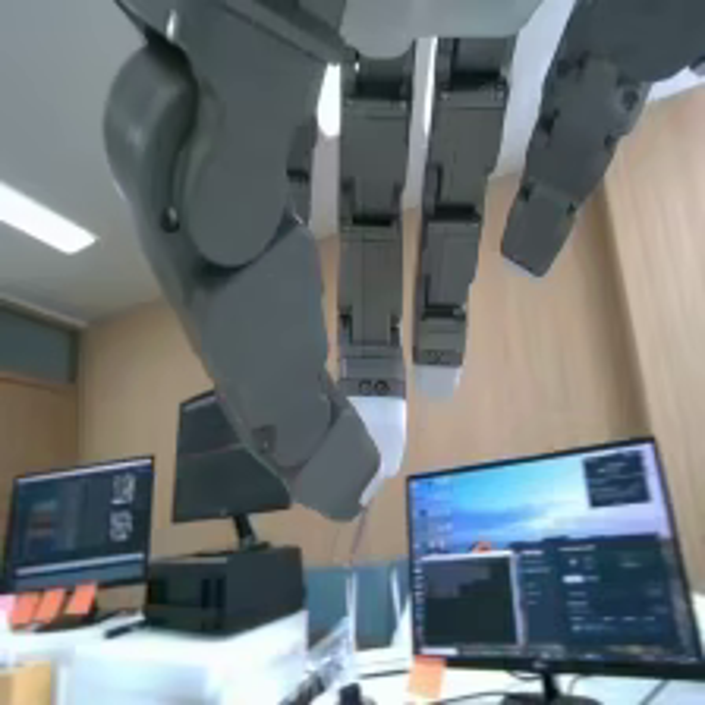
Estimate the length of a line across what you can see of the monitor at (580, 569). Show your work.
True size ~ 52.2 cm
Opposite edges: (413, 595), (678, 555)
Size in the image = sqrt((678 - 413)**2 + (595 - 555)**2) = 268 px
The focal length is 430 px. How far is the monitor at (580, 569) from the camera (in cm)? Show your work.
Depth = focal length * true size / size in the image = 430 * 52.2 / 268 = 83.8 cm
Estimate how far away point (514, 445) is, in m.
2.565
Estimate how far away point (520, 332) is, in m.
2.651
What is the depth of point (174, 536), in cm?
332.2
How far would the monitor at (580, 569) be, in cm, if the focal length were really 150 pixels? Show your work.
Depth = focal length * true size / size in the image = 150 * 52.2 / 268 = 29.2 cm
